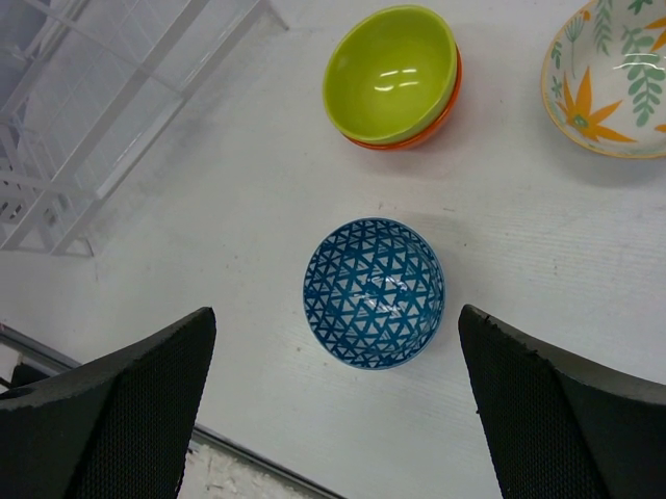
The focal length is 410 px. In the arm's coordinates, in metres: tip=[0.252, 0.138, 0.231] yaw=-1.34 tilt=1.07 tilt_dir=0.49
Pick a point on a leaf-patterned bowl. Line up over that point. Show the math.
Leaf-patterned bowl: at (605, 68)
Going straight down, the gripper lands at: (436, 308)
Gap right in the image ~ 0.125 m
Gap up in the image ~ 0.181 m
Image right, in the arm's axes = (cos(yaw), sin(yaw)) = (cos(-1.34), sin(-1.34)) = (0.229, -0.973)
Image up, in the arm's axes = (-sin(yaw), cos(yaw)) = (0.973, 0.229)
Move = gap right * image right + gap up * image up = 0.125 * (0.229, -0.973) + 0.181 * (0.973, 0.229) = (0.205, -0.080) m
Goal = tip + move = (0.252, 0.138) + (0.205, -0.080) = (0.457, 0.058) m
Length of the move = sqrt(0.205**2 + (-0.080)**2) = 0.220 m
Lined up already (within 0.02 m)? 0.220 >= 0.02, so no
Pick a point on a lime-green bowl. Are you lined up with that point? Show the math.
Lime-green bowl: at (389, 78)
Going straight down, the gripper lands at: (436, 308)
Gap right in the image ~ -0.038 m
Gap up in the image ~ 0.198 m
Image right, in the arm's axes = (cos(yaw), sin(yaw)) = (cos(-1.34), sin(-1.34)) = (0.229, -0.973)
Image up, in the arm's axes = (-sin(yaw), cos(yaw)) = (0.973, 0.229)
Move = gap right * image right + gap up * image up = -0.038 * (0.229, -0.973) + 0.198 * (0.973, 0.229) = (0.184, 0.082) m
Goal = tip + move = (0.252, 0.138) + (0.184, 0.082) = (0.436, 0.220) m
Length of the move = sqrt(0.184**2 + 0.082**2) = 0.201 m
Lined up (within 0.02 m)? 0.201 >= 0.02, so no
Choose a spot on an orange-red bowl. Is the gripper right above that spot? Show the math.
Orange-red bowl: at (414, 140)
Going straight down, the gripper lands at: (436, 308)
Gap right in the image ~ -0.013 m
Gap up in the image ~ 0.128 m
Image right, in the arm's axes = (cos(yaw), sin(yaw)) = (cos(-1.34), sin(-1.34)) = (0.229, -0.973)
Image up, in the arm's axes = (-sin(yaw), cos(yaw)) = (0.973, 0.229)
Move = gap right * image right + gap up * image up = -0.013 * (0.229, -0.973) + 0.128 * (0.973, 0.229) = (0.122, 0.042) m
Goal = tip + move = (0.252, 0.138) + (0.122, 0.042) = (0.374, 0.180) m
Length of the move = sqrt(0.122**2 + 0.042**2) = 0.129 m
Lined up (within 0.02 m)? 0.129 >= 0.02, so no
